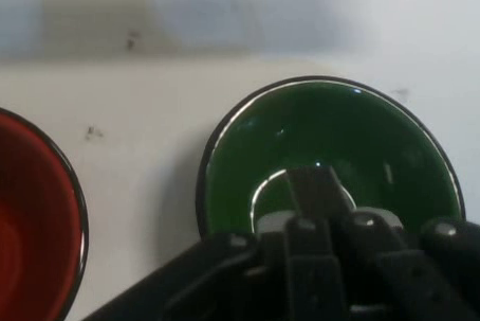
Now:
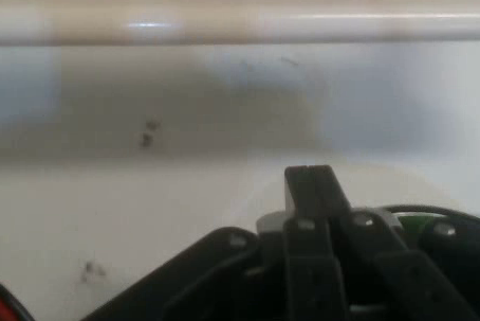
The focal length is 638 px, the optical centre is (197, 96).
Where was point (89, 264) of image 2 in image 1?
[90, 128]
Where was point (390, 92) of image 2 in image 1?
[315, 8]
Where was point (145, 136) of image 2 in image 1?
[129, 41]
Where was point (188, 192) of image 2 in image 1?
[162, 81]
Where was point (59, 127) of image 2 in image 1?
[65, 36]
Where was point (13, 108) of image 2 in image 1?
[29, 22]
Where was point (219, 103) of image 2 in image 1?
[185, 17]
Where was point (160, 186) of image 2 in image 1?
[141, 77]
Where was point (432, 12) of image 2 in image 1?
out of view
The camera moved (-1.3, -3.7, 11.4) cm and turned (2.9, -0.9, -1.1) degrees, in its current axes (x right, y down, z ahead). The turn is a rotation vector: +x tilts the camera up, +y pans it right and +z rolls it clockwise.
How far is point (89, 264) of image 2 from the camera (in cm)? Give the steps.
In image 1: (90, 128)
Lens distortion: small
Without the rotation = (90, 128) rotated by (-2.9, 0.9, 1.1) degrees = (99, 158)
Disparity in y = 158 - 264 = -106 px
Pixels from centre = 158 - 96 = 62 px
Depth = (focal length * move down - pixels from centre * move ahead) / disparity = (638 * (-3.7) - 62 * 11.4) / (-106) = (-2360.6 - 706.8) / (-106) = -3067.4 / (-106) = 28.9 cm
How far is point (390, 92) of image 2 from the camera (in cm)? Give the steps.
In image 1: (315, 8)
Lens distortion: small
Without the rotation = (315, 8) rotated by (-2.9, 0.9, 1.1) degrees = (326, 43)
Disparity in x = 326 - 390 = -64 px
Pixels from centre = 326 - 197 = 129 px
Depth = (focal length * move right - pixels from centre * move ahead) / disparity = (638 * (-1.3) - 129 * 11.4) / (-64) = (-829.4 - 1470.6) / (-64) = -2300 / (-64) = 35.9 cm
